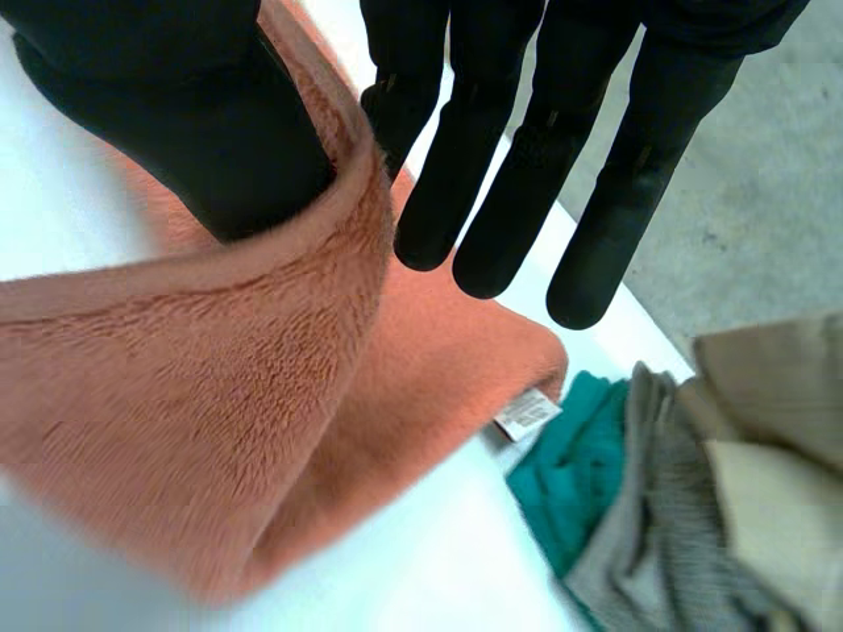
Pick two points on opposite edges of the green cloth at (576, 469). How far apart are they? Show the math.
Actual size: about 5.6 cm
Endpoints: (536, 444), (615, 494)
Size in the image = sqrt((615 - 536)^2 + (494 - 444)^2) = 93 px
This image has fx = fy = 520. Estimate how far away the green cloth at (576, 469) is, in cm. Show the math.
Distance from the camera = focal length * actual size / size in the image = 520 * 5.6 / 93 = 31.3 cm
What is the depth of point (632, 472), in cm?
28.8
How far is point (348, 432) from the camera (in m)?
0.249
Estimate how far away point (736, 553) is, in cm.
22.3
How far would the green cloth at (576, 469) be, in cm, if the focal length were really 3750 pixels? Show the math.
Distance from the camera = focal length * actual size / size in the image = 3750 * 5.6 / 93 = 225.8 cm
